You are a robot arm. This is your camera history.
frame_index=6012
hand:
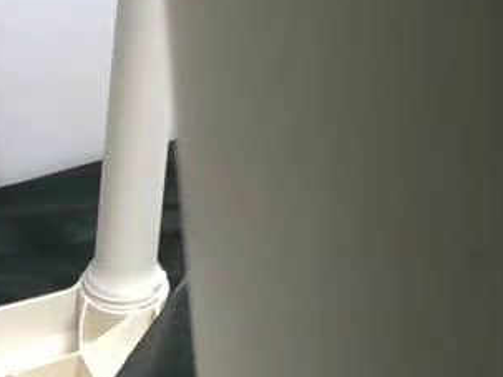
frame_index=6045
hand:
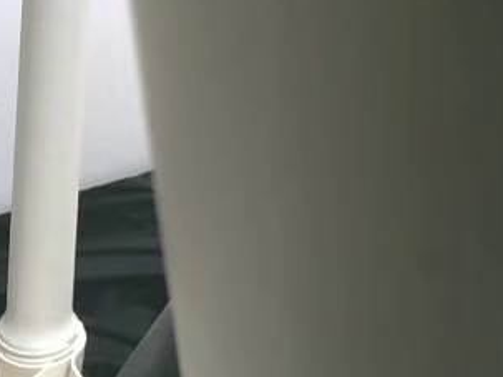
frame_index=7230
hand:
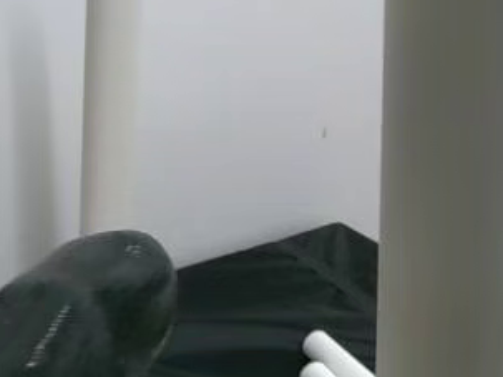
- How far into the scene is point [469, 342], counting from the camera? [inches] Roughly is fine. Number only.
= 3
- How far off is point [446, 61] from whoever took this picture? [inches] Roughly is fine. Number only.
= 3
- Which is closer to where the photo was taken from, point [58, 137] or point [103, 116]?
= point [103, 116]
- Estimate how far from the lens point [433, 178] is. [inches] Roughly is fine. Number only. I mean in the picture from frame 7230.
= 3
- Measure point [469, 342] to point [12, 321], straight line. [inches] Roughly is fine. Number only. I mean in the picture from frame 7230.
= 2
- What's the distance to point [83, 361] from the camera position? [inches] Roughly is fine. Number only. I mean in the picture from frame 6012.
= 14
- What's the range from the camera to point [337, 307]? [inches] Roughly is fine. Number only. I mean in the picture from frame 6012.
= 2
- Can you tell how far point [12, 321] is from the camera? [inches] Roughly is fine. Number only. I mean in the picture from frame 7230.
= 3
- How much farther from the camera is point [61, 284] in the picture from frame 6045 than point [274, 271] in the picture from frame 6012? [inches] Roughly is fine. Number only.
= 14
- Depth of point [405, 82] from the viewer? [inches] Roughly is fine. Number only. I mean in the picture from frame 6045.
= 2
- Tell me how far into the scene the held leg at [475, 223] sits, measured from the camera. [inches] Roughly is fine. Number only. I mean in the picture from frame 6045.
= 2
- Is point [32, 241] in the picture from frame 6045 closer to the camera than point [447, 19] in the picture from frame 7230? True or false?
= False.
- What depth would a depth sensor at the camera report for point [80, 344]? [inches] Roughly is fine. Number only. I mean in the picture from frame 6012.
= 15
